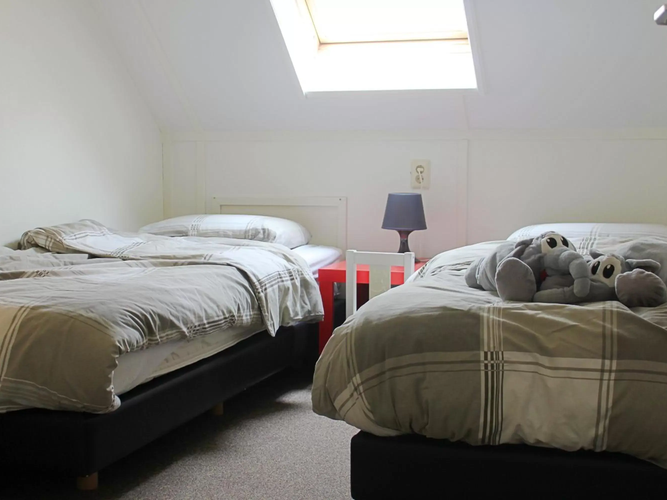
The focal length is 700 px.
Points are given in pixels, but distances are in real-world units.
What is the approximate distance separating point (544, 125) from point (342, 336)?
2138 mm

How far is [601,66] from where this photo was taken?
293cm

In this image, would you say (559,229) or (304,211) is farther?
(304,211)

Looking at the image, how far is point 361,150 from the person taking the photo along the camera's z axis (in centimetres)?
352

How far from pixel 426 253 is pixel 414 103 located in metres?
0.74

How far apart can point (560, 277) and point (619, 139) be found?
1850 mm

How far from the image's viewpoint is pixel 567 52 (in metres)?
2.90

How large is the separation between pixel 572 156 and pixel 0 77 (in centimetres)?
247

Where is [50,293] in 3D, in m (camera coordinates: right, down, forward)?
(-0.75, 0.11, 1.83)

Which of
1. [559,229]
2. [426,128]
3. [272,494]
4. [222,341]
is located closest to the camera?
[272,494]

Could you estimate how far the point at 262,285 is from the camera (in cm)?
246

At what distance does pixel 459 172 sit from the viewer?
3381 mm

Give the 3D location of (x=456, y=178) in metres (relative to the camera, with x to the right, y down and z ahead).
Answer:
(0.60, -0.35, 3.39)

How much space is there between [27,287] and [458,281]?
1165 millimetres

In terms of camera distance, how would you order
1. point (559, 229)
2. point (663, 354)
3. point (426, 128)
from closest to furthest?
point (663, 354)
point (559, 229)
point (426, 128)

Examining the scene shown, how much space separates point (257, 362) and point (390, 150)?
144 centimetres

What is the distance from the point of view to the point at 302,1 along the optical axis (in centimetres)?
328

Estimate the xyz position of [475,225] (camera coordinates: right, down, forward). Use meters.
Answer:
(0.69, -0.12, 3.39)

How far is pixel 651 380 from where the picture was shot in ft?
4.17

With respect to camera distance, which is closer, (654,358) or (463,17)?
(654,358)

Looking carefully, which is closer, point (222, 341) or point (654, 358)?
point (654, 358)

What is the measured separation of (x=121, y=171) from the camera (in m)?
3.53

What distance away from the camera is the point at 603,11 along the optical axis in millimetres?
2707
